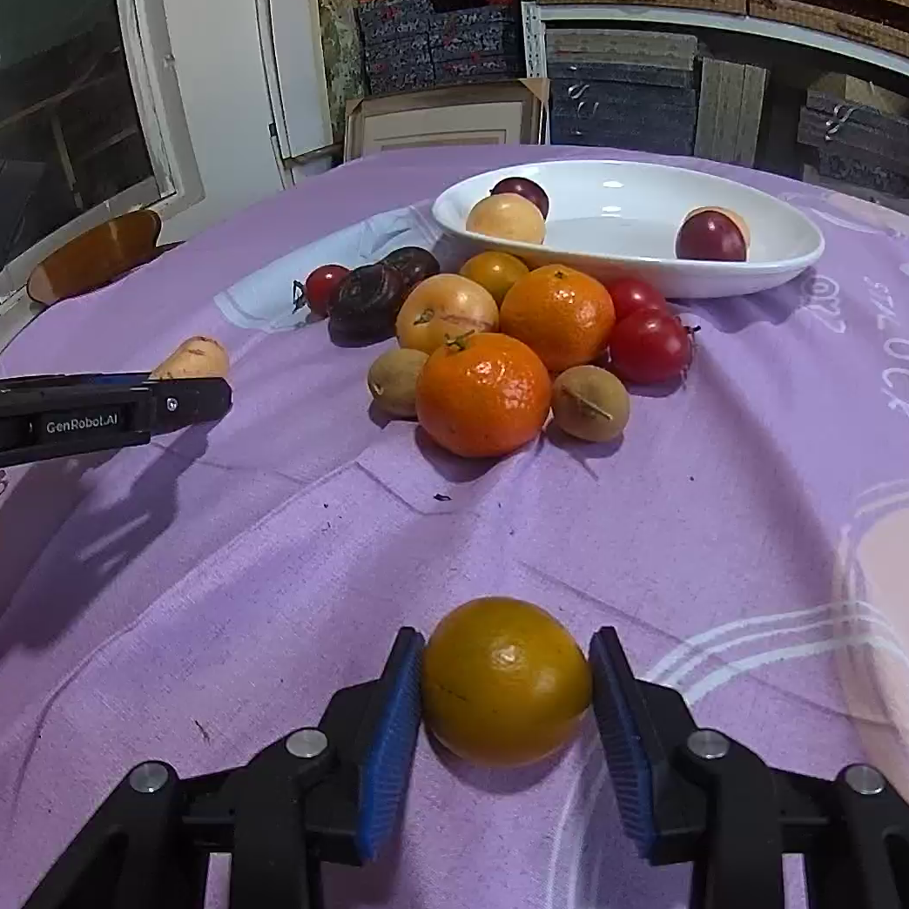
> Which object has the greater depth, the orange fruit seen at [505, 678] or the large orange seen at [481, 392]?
The large orange is deeper.
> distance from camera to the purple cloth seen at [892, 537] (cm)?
Roughly 15.4 centimetres.
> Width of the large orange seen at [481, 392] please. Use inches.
Best guess: 1.8 inches.
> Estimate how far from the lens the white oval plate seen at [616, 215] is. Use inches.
Looks like 14.1 inches.
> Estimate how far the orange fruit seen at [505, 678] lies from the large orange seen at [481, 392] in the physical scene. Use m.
That's roughly 0.096 metres.
